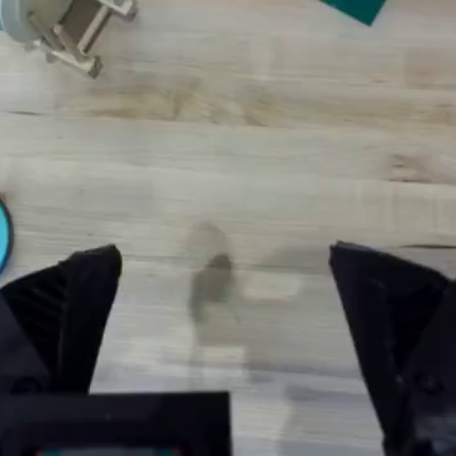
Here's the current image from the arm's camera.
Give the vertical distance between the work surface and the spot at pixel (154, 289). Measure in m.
0.000
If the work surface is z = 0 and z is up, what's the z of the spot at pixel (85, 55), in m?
0.016
